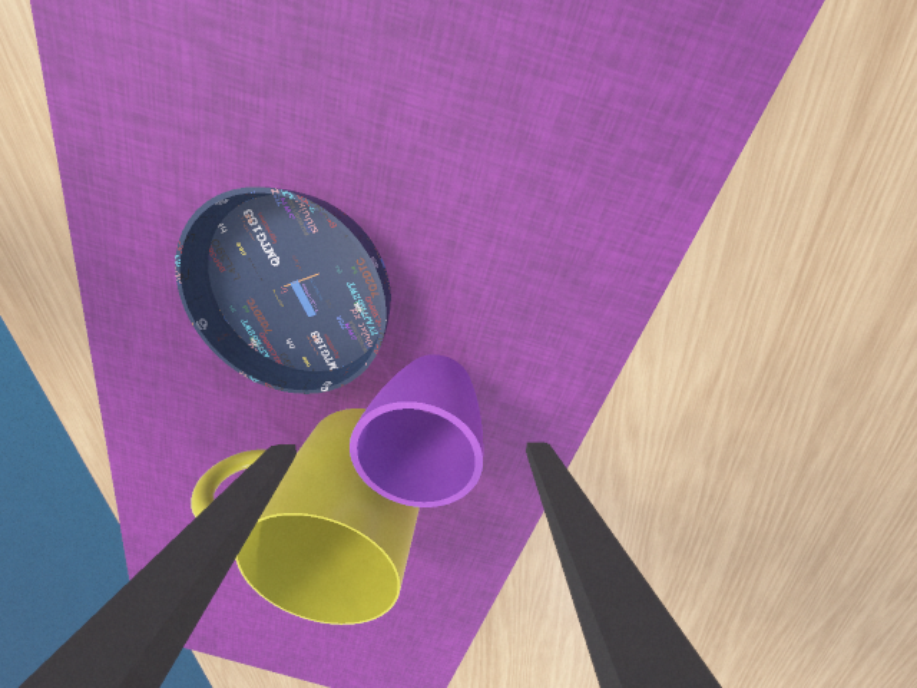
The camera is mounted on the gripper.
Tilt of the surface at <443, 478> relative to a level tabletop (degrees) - 86 degrees
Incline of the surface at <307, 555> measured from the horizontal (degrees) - 90 degrees
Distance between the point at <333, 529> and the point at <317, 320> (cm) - 13 cm
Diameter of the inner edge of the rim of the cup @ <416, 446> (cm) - 5 cm
